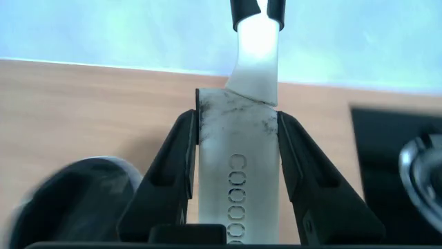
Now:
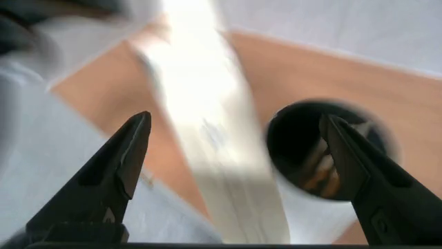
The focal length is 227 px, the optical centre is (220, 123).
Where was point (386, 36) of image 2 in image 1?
[201, 56]
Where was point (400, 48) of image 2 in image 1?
[216, 65]
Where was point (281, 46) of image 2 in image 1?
[122, 75]
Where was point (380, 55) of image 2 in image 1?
[206, 73]
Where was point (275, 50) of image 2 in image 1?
[118, 79]
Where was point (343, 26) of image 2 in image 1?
[165, 51]
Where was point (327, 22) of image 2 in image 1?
[150, 49]
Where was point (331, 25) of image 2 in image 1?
[155, 52]
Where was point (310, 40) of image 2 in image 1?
[144, 66]
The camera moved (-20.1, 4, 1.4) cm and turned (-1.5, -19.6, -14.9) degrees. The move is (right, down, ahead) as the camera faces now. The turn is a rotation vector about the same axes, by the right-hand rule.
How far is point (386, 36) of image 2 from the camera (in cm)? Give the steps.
Match in image 1: (201, 56)
Lens distortion: small
Corrected for the turn = (201, 56) rotated by (1.5, 19.6, 14.9) degrees = (299, 54)
Shift in x = 299 - 386 = -87 px
Pixels from centre = 299 - 220 = 79 px
Depth = (focal length × move right - pixels from centre × move ahead) / shift = (227 × (-20.1) - 79 × 1.4) / (-87) = (-4562.7 - 110.6) / (-87) = -4673.3 / (-87) = 53.7 cm
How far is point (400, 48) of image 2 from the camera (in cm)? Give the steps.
Match in image 1: (216, 65)
Lens distortion: small
Corrected for the turn = (216, 65) rotated by (1.5, 19.6, 14.9) degrees = (313, 66)
Shift in x = 313 - 400 = -87 px
Pixels from centre = 313 - 220 = 93 px
Depth = (focal length × move right - pixels from centre × move ahead) / shift = (227 × (-20.1) - 93 × 1.4) / (-87) = (-4562.7 - 130.2) / (-87) = -4692.9 / (-87) = 53.9 cm
